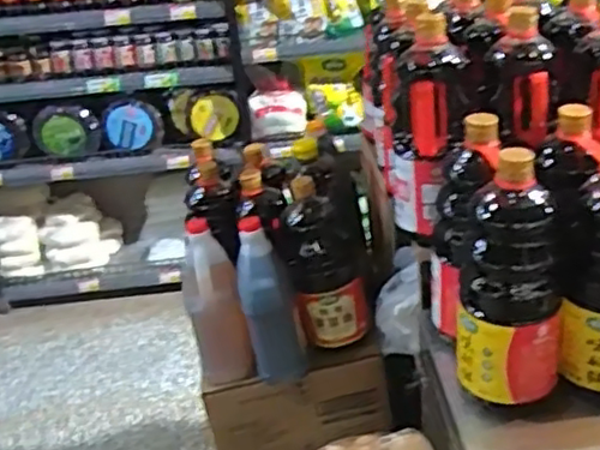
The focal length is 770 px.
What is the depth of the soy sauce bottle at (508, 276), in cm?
83.2
